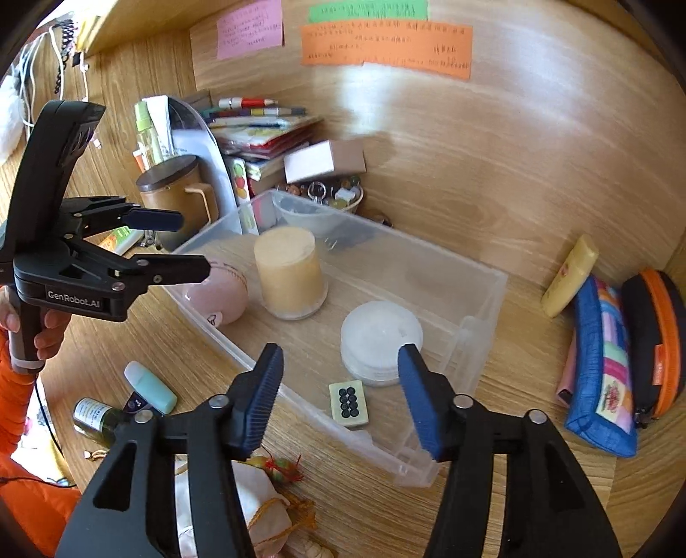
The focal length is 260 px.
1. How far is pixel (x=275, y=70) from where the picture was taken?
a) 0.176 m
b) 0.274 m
b
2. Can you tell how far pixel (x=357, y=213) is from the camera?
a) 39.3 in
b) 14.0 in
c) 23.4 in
b
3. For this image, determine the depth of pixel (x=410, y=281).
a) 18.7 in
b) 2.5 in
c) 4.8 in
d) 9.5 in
d
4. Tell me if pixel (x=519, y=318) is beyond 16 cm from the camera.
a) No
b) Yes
b
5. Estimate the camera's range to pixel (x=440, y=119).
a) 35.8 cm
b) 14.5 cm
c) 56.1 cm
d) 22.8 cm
d
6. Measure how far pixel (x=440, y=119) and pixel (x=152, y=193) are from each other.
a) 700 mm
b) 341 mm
b
